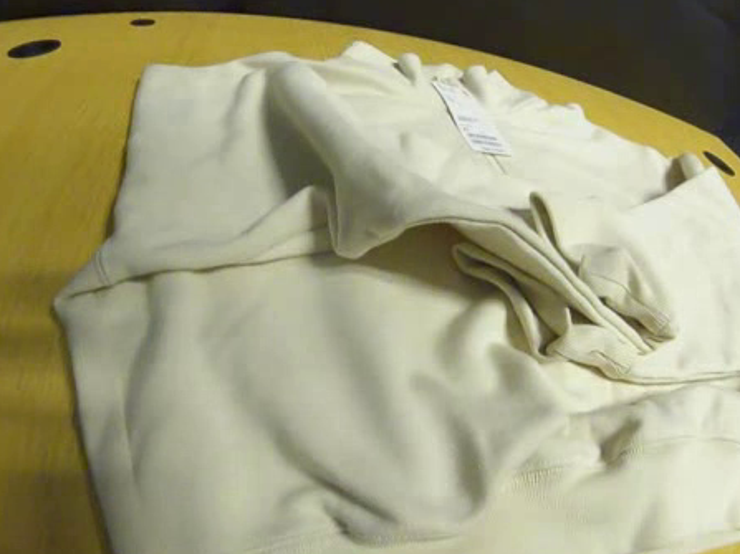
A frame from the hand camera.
- Say whether the spot at pixel x=250, y=262 is located less than 41 cm from the camera that shot this.
[A] No
[B] Yes
- B
- depth of the cream sweater seen at x=413, y=401
[A] 28.4 cm
[B] 14.0 cm
[C] 19.9 cm
- C
- How far off is the spot at pixel x=590, y=482 from whoever took this picture?
[A] 19.0 cm
[B] 9.0 cm
- A
- From the camera's point of view, is the spot at pixel x=252, y=493 or the spot at pixel x=512, y=174 farther away?
[A] the spot at pixel x=252, y=493
[B] the spot at pixel x=512, y=174
- B
- At what distance from the camera does the spot at pixel x=446, y=513 appear?
[A] 8.5 cm
[B] 16.7 cm
- B
- Which is more close to camera, the spot at pixel x=341, y=538 or the spot at pixel x=288, y=144?
[A] the spot at pixel x=288, y=144
[B] the spot at pixel x=341, y=538
- B
